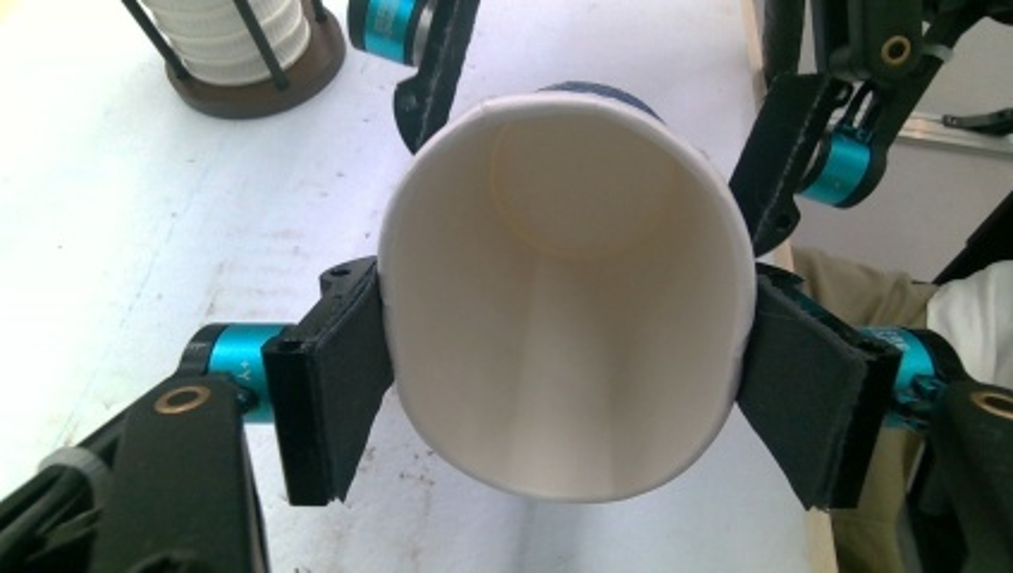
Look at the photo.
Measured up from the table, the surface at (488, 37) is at 0 millimeters.
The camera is 213 millimeters above the table.
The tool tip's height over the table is 110 millimeters.
